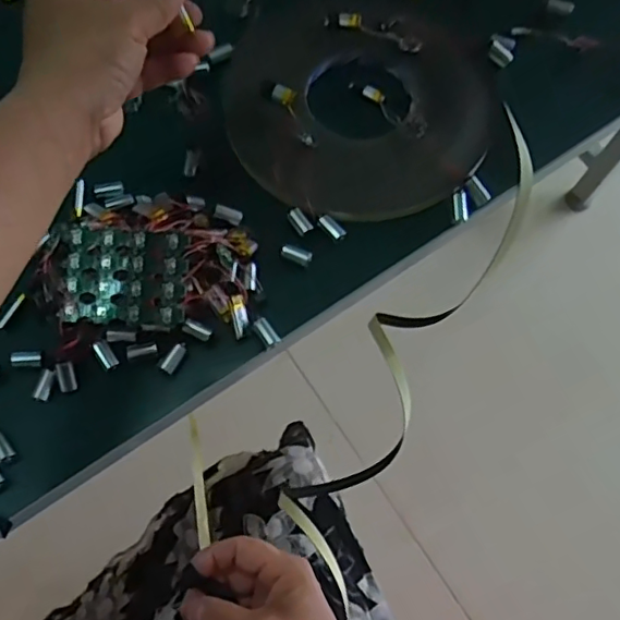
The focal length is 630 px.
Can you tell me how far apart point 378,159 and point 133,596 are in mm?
555

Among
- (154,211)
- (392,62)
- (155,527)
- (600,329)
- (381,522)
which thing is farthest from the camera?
(600,329)

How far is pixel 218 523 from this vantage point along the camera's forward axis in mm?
655

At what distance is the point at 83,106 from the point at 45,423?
192 millimetres

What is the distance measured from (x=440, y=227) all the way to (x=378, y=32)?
160 mm

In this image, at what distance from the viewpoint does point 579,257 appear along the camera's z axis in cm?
134.1

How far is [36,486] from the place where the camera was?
1.170 ft

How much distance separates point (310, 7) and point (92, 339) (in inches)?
11.95

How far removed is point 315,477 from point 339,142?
336 mm

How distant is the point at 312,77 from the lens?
18.13 inches

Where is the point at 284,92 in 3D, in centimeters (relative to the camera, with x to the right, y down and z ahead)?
(-1.8, -15.2, 44.2)

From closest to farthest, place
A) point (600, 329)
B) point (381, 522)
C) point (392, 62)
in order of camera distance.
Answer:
1. point (392, 62)
2. point (381, 522)
3. point (600, 329)

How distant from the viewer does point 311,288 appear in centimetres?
41.1

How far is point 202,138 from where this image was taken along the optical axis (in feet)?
1.42

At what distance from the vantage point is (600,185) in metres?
1.25

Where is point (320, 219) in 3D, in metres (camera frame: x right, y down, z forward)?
(0.007, -0.060, 0.417)

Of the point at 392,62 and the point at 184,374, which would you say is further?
the point at 392,62

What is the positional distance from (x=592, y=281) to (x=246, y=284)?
3.727 ft

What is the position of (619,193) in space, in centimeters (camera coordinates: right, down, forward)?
(58.9, -22.2, 123.9)

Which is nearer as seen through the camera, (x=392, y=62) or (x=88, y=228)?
(x=88, y=228)

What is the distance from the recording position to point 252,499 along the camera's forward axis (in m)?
0.62

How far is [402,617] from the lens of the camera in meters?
1.04

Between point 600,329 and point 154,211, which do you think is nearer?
point 154,211
